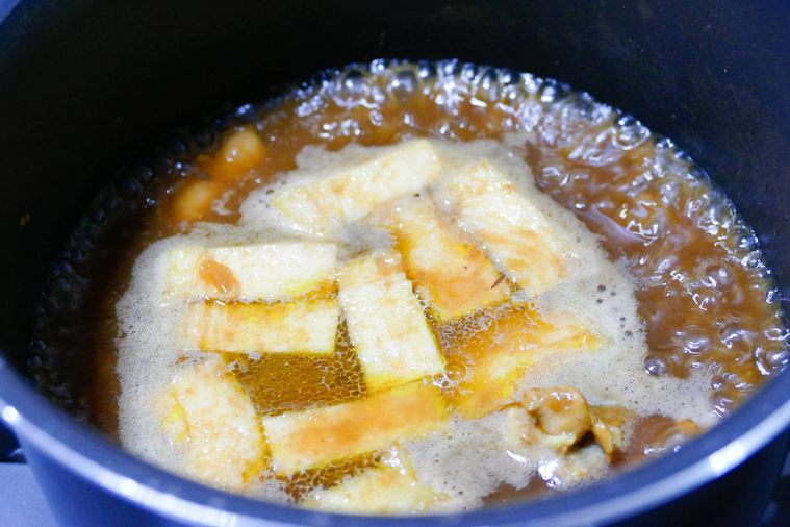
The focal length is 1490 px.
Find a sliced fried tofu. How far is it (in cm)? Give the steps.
Position in the image: (353, 426)
Edge pixels: (270, 447), (444, 403)
Span in pixels = √((444 - 270)² + (447 - 403)²) = 179 px
True span ≈ 4.7 cm
Distance = focal length × true span / span in pixels = 1490 × 4.7 / 179 = 39.1 cm
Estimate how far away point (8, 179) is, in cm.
39.7
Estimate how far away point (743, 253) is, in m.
0.44
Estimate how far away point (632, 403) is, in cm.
39.7
